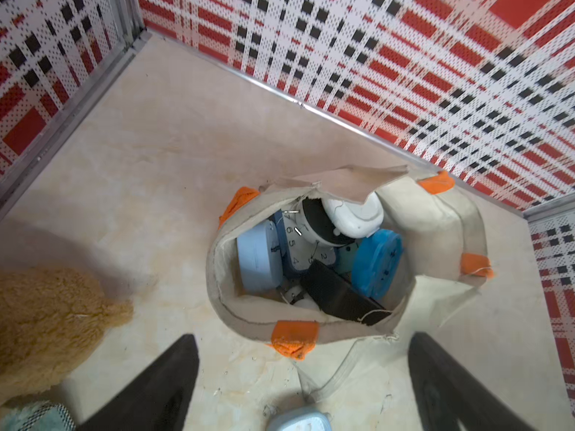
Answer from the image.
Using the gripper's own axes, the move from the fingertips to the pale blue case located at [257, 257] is 5.8 centimetres to the left, 11.0 centimetres down and 19.7 centimetres forward.
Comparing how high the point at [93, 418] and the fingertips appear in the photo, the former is lower.
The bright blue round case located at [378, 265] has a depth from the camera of 36.3 centimetres.
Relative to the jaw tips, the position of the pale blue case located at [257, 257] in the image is higher.
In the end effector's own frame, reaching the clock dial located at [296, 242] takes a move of 1.1 centimetres to the left, 15.6 centimetres down and 29.6 centimetres forward.
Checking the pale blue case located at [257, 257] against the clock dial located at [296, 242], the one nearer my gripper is the pale blue case.
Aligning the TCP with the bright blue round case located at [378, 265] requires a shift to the right.
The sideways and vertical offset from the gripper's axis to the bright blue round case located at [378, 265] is 11.0 centimetres to the right and 14.6 centimetres down.
